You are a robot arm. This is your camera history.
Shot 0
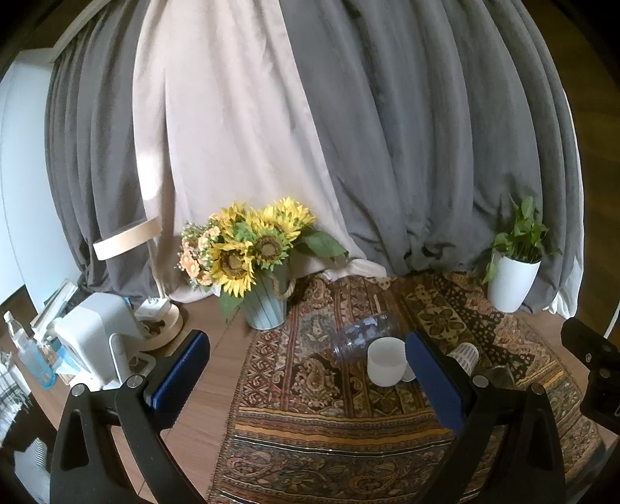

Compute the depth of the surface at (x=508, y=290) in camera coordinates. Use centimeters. 41.5
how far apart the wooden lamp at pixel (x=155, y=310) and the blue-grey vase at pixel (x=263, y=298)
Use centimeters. 32.2
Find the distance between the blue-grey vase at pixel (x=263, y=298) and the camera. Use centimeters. 48.0
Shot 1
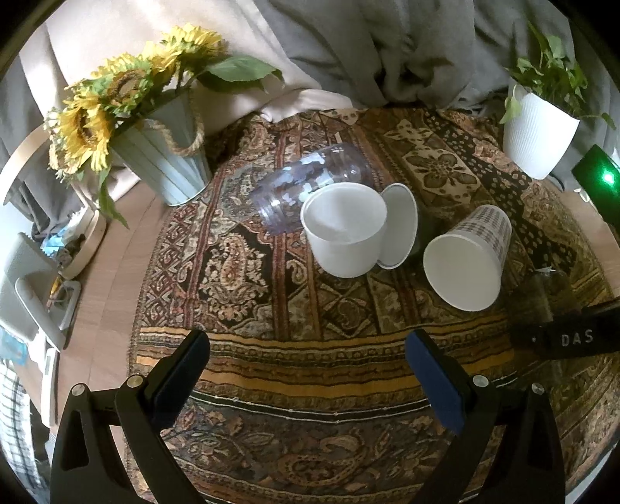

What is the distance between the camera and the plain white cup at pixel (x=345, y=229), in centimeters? 17.5
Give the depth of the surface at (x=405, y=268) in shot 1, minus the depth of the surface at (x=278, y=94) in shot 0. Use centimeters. -19.3
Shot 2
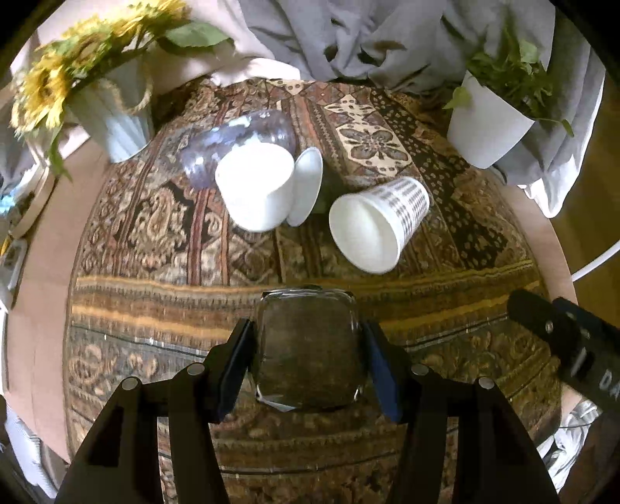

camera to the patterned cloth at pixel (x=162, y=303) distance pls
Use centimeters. 19.7
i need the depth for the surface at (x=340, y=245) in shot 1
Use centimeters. 17.1
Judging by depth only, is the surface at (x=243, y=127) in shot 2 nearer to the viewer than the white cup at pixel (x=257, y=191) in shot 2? No.
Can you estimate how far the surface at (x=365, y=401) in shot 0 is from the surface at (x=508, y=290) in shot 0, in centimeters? 42.2
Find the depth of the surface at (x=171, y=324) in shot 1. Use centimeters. 22.9
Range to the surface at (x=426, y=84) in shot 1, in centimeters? 28.8
